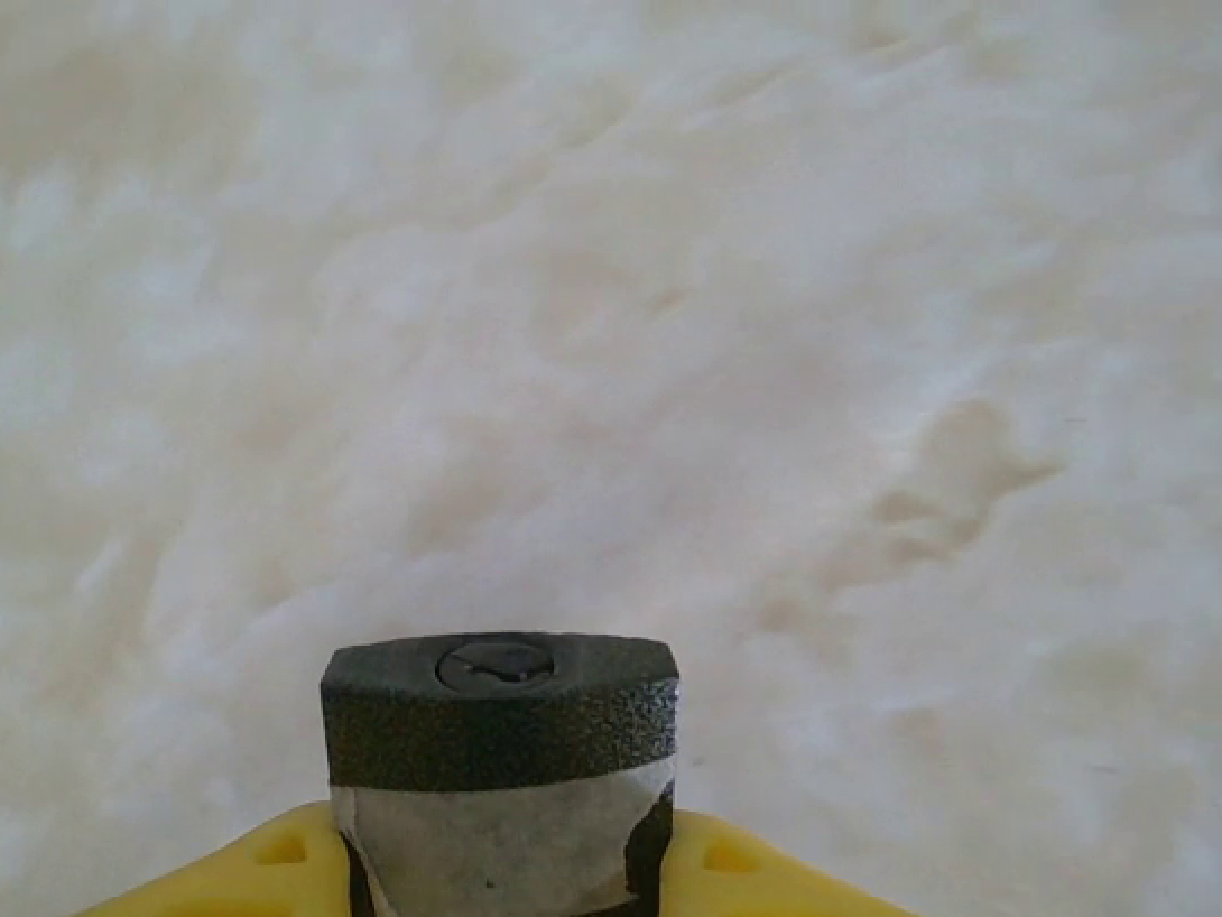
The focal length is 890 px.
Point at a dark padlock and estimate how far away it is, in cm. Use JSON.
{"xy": [501, 763], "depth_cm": 7.7}
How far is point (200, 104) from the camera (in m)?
0.207
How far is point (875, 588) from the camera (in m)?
0.194
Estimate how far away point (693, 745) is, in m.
0.189
